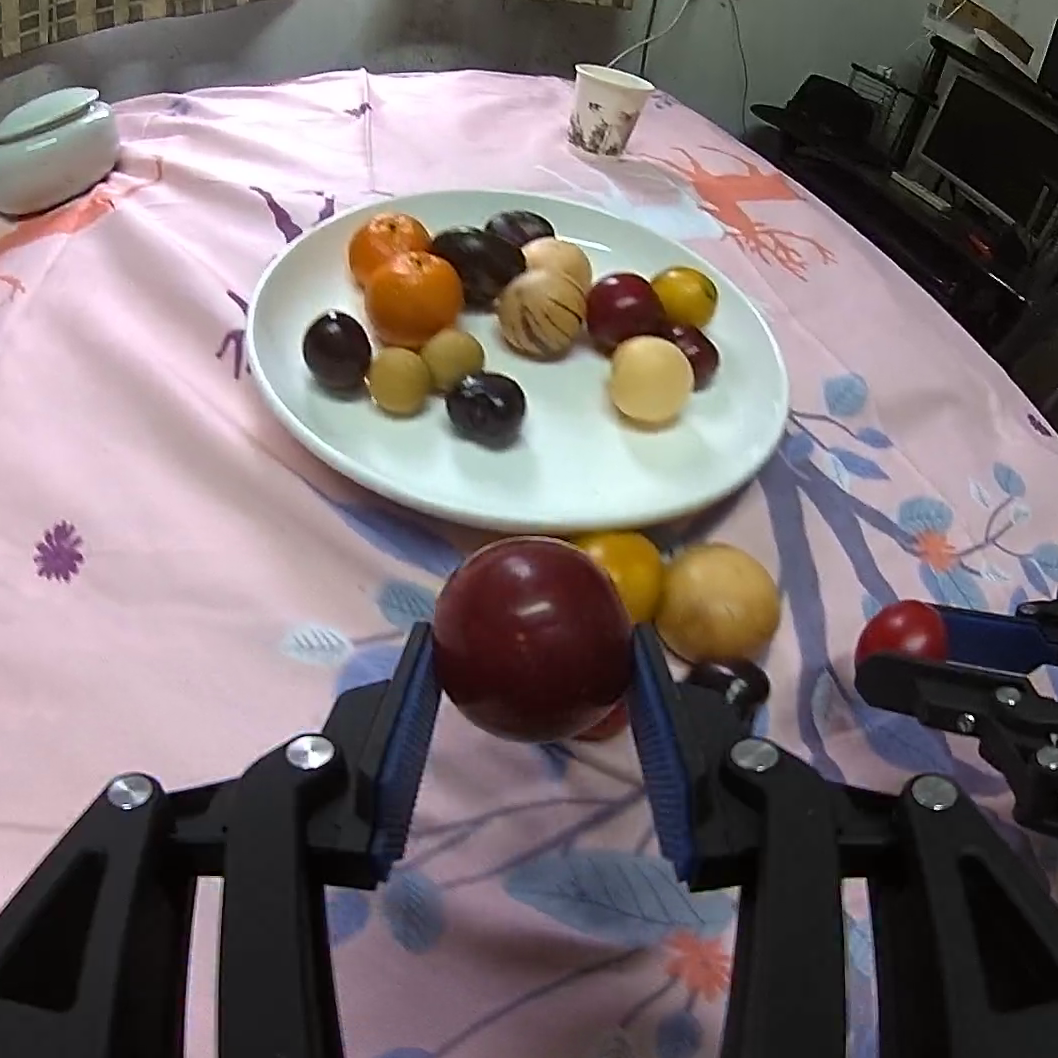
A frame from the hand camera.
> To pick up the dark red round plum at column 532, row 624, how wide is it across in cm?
3.5
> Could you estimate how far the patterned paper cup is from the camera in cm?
45.4
